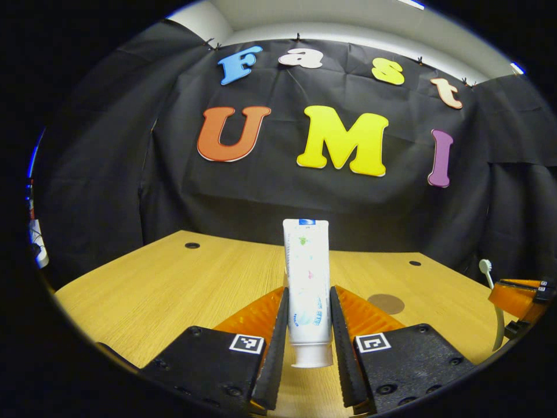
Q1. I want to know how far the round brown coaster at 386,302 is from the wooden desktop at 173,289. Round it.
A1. 49 centimeters.

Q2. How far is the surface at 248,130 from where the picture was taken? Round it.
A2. 73 centimeters.

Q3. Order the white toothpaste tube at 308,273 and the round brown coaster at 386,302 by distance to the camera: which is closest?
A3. The white toothpaste tube.

